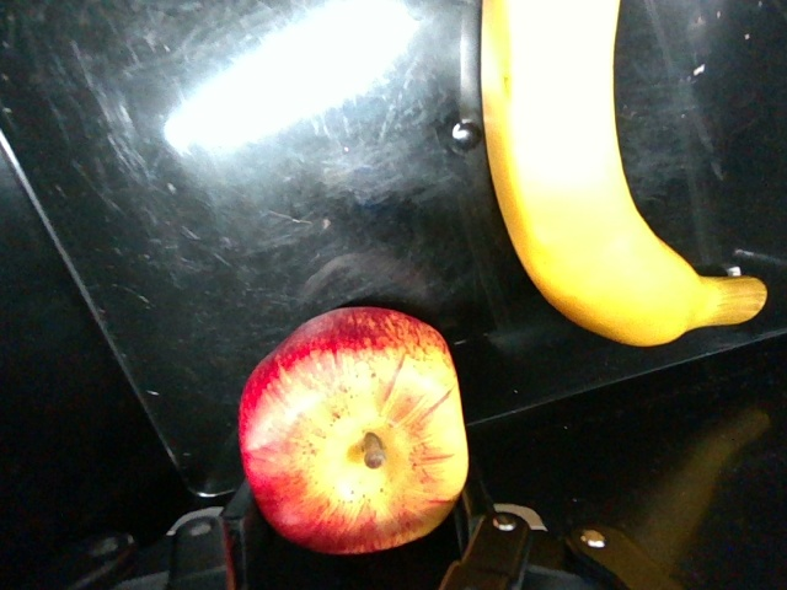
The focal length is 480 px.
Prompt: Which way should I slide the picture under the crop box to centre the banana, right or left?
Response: left

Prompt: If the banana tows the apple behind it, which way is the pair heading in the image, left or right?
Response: right

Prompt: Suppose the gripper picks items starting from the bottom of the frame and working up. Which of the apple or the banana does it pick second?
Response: the banana

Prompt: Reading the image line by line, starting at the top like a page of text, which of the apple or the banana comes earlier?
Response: the banana

